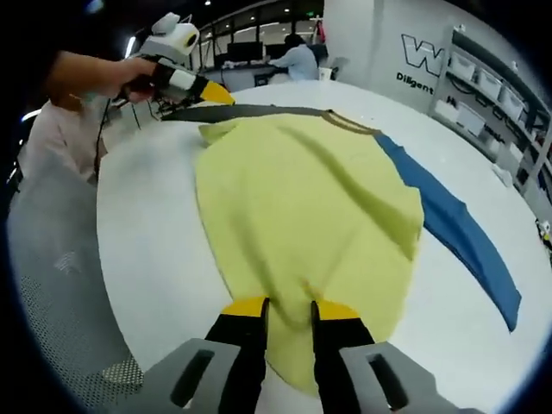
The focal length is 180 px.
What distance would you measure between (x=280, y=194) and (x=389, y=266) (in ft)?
0.413

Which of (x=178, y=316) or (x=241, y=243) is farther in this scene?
(x=241, y=243)

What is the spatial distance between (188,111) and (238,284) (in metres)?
0.509

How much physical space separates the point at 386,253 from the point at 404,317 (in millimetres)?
61

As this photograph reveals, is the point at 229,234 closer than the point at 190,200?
Yes

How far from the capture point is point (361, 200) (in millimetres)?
178

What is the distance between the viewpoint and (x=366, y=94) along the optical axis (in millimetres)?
641

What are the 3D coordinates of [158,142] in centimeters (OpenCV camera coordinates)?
(-26.5, -15.1, 28.8)

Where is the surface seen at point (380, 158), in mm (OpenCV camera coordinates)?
(145, -88, 245)

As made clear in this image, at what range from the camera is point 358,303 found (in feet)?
0.386

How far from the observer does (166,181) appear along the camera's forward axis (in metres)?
0.204

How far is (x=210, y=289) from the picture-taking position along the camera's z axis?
12.3 cm

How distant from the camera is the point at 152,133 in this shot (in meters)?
0.331

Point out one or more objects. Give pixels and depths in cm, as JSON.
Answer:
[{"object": "garment", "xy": [302, 198], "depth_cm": 18.3}]

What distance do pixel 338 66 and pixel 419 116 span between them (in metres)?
1.581

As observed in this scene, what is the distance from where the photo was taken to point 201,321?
106 millimetres

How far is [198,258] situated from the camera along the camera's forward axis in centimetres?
13.9

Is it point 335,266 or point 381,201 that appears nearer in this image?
point 335,266
